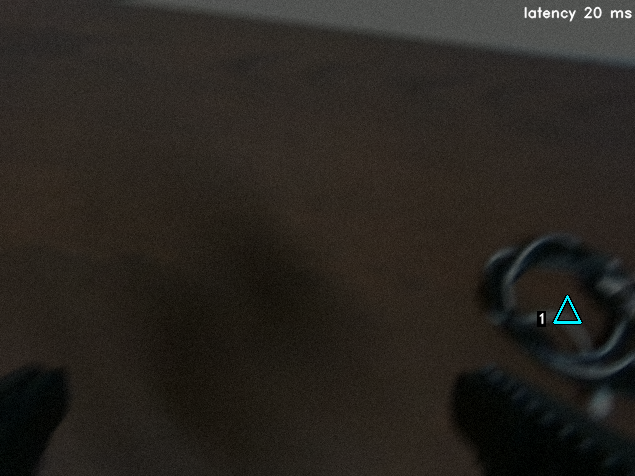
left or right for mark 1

right

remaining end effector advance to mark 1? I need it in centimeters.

22.1

